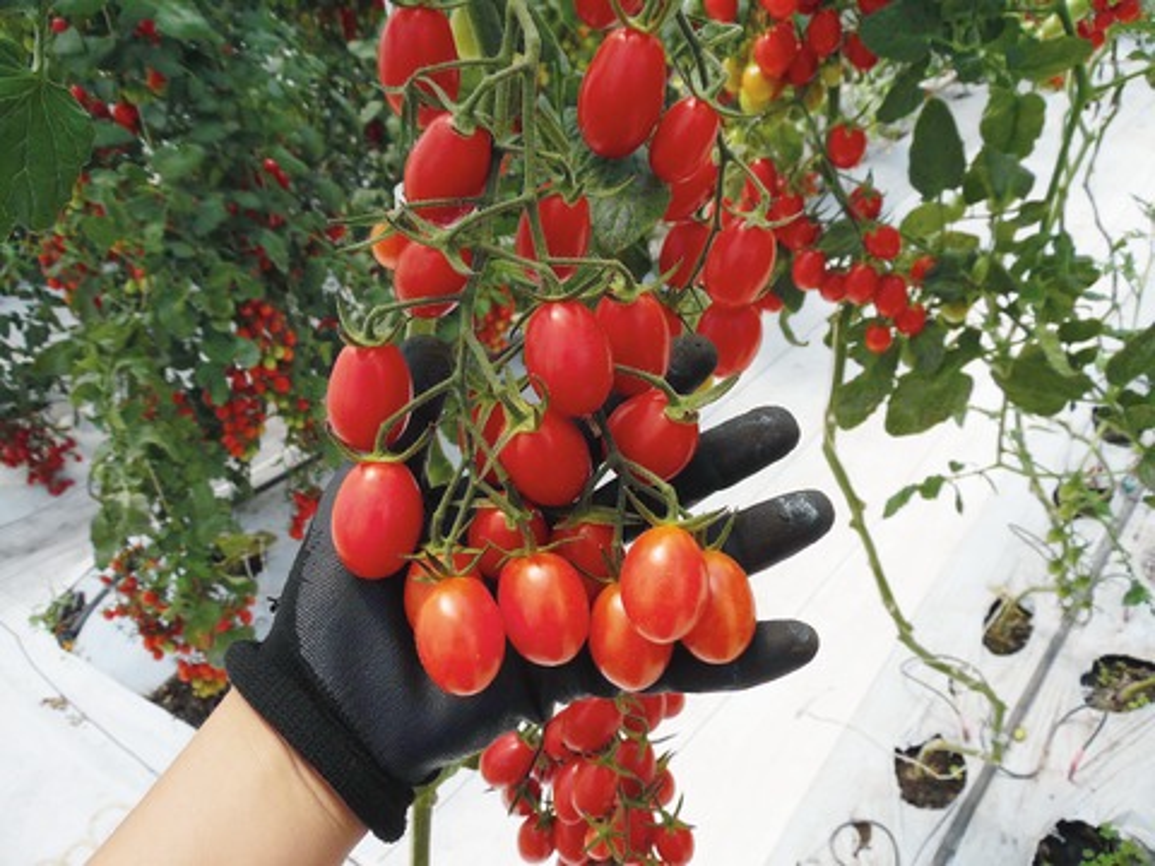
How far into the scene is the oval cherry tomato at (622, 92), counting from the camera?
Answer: About 39.4cm.
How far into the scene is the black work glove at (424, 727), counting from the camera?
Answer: About 50.6cm.
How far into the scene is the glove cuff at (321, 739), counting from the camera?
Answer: About 50.4cm.
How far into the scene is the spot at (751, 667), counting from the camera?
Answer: About 47.7cm.
